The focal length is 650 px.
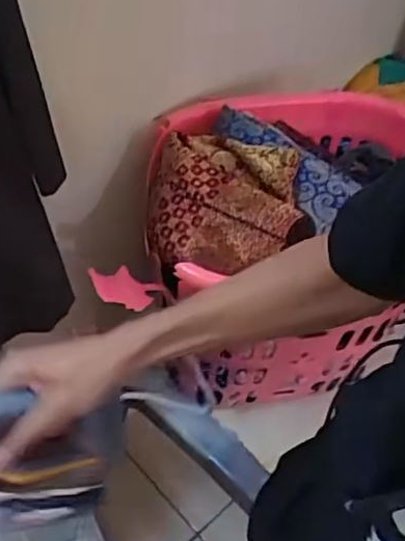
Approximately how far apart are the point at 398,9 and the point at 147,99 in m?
0.49

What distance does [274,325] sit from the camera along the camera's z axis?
0.53 m

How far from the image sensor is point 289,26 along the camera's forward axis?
103.1 centimetres

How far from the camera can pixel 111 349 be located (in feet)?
1.70

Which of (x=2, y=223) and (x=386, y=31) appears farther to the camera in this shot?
(x=386, y=31)

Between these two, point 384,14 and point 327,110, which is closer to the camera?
point 327,110

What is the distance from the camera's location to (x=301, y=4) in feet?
3.29

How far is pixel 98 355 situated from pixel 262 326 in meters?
0.14

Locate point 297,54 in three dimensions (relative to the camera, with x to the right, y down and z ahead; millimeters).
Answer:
(164, -374, 1121)

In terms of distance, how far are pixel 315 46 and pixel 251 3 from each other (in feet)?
0.82

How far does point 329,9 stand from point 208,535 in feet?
3.65

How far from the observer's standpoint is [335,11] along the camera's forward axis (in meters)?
1.07

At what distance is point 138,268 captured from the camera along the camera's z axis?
1031mm

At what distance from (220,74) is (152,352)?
66.8 centimetres

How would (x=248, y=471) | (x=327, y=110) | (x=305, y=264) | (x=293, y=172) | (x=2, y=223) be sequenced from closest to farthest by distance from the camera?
(x=305, y=264) < (x=2, y=223) < (x=293, y=172) < (x=327, y=110) < (x=248, y=471)

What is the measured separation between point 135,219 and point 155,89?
0.22 m

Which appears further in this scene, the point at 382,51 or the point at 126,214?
the point at 382,51

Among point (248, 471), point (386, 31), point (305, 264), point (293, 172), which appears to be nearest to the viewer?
point (305, 264)

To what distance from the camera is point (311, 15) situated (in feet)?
3.42

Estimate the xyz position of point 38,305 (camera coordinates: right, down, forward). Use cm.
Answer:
(-18.2, 3.9, 71.5)

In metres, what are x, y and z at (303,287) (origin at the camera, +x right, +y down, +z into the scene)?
(0.079, 0.013, 0.508)

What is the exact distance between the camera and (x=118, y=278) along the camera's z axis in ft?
2.75

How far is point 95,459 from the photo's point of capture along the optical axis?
1.928ft
